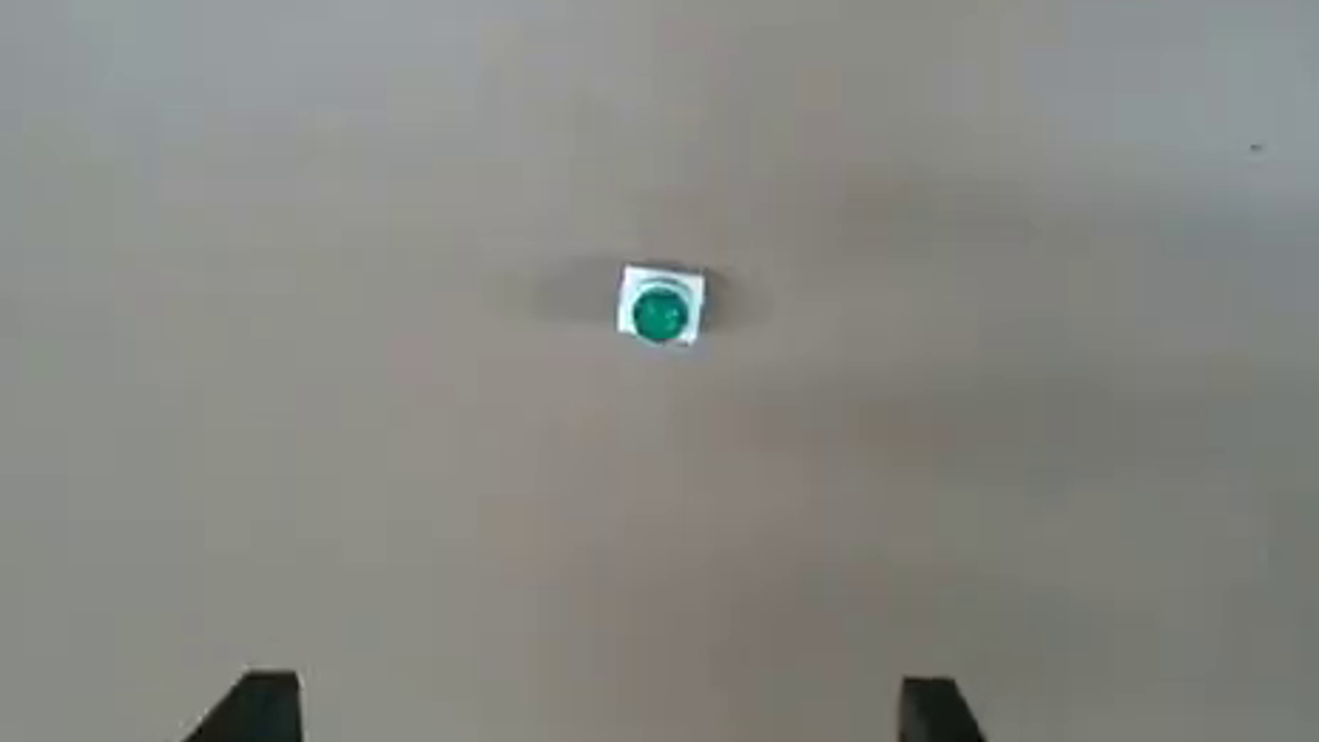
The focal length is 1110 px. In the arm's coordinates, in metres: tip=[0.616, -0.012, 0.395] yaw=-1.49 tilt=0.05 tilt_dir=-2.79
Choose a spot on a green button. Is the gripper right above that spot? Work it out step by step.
Green button: pixel (663, 311)
Where the gripper would land: (647, 324)
Error right in the image ~ 0.007 m
Error up in the image ~ 0.005 m
Image right, in the arm's axes = (cos(yaw), sin(yaw)) = (cos(-1.49), sin(-1.49)) = (0.081, -0.997)
Image up, in the arm's axes = (-sin(yaw), cos(yaw)) = (0.997, 0.081)
Move = error right * image right + error up * image up = 0.007 * (0.081, -0.997) + 0.005 * (0.997, 0.081) = (0.006, -0.007) m
New position = tip + move = (0.616, -0.012) + (0.006, -0.007) = (0.622, -0.019) m
Distance to move = sqrt(0.006**2 + (-0.007)**2) = 0.009 m
Lined up (within 0.02 m)? 0.009 < 0.02, so yes
